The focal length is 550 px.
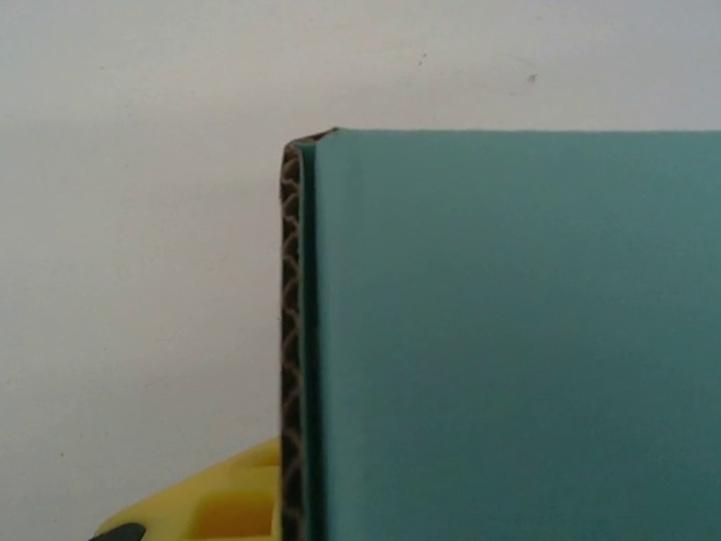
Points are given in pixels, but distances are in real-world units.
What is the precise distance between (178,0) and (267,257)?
12.5 centimetres

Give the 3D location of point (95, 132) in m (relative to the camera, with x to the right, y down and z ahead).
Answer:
(-0.088, -0.046, 0.176)

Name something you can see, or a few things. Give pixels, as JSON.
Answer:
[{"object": "paper box", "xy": [533, 359]}]

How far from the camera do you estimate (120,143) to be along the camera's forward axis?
0.569ft

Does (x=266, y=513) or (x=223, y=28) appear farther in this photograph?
(x=223, y=28)

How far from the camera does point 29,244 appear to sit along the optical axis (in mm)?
155

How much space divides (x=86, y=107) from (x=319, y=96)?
3.16 inches

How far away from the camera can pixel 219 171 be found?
168mm

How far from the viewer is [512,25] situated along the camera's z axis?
20.1cm

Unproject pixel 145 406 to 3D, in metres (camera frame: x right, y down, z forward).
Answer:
(-0.053, 0.034, 0.133)

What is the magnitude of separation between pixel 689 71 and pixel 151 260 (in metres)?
0.189

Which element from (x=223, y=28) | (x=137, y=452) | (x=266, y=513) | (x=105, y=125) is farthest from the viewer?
(x=223, y=28)

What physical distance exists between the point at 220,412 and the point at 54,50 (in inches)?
6.08

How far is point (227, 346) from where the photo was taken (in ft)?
0.463

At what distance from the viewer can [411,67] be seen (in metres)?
0.191

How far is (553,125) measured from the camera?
0.178m

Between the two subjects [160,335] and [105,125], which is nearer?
[160,335]

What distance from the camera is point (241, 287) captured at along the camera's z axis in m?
0.149
